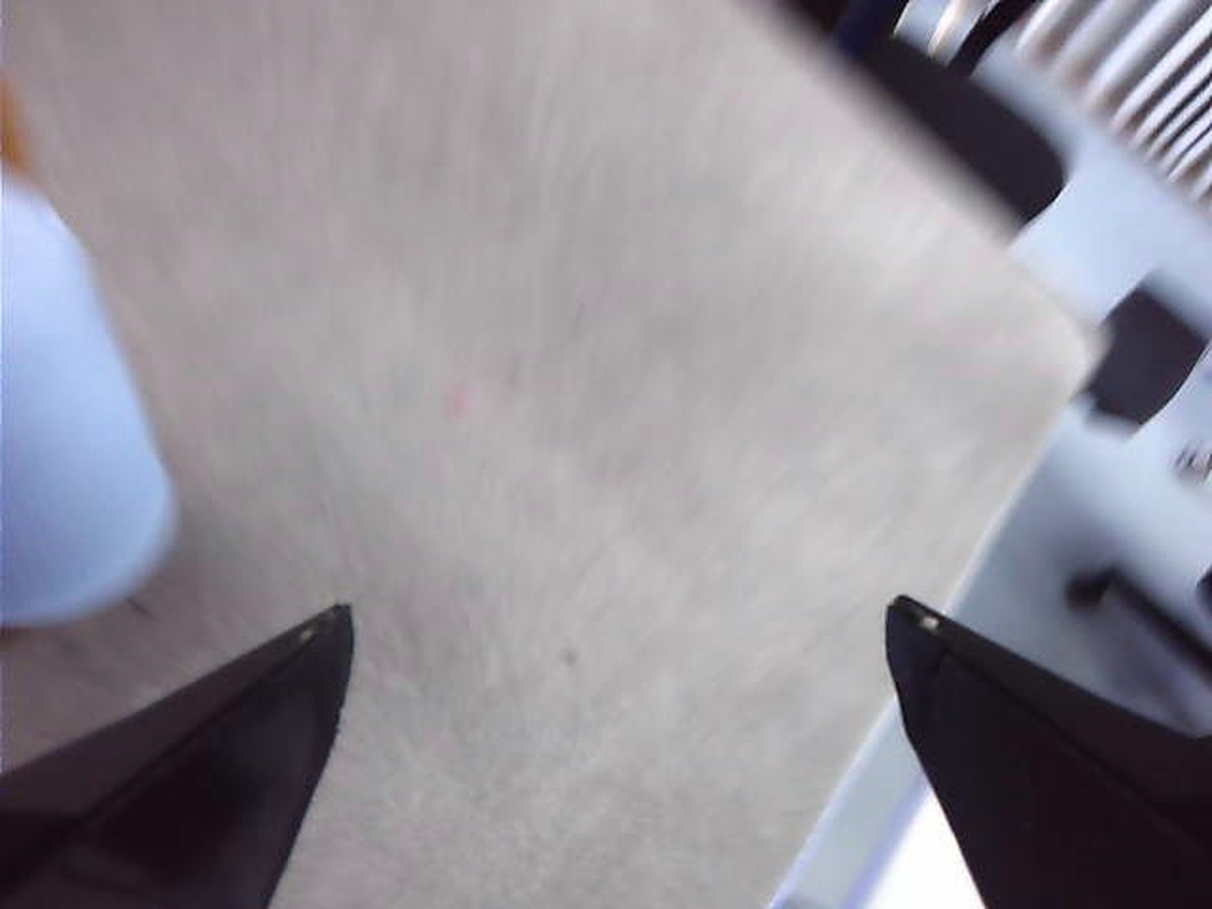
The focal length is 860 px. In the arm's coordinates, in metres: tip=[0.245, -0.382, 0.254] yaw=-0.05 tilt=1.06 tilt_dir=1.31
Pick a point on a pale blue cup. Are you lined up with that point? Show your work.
Pale blue cup: at (69, 436)
Going straight down, the gripper lands: below the image
Gap right in the image ≈ -0.120 m
Gap up in the image ≈ 0.089 m
Image right, in the arm's axes = (cos(yaw), sin(yaw)) = (cos(-0.05), sin(-0.05)) = (0.999, -0.050)
Image up, in the arm's axes = (-sin(yaw), cos(yaw)) = (0.050, 0.999)
Move = gap right * image right + gap up * image up = -0.120 * (0.999, -0.050) + 0.089 * (0.050, 0.999) = (-0.115, 0.095) m
Goal = tip + move = (0.245, -0.382) + (-0.115, 0.095) = (0.130, -0.287) m
Distance to move = sqrt((-0.115)^2 + 0.095^2) = 0.149 m
Lined up (within 0.02 m)? 0.149 >= 0.02, so no
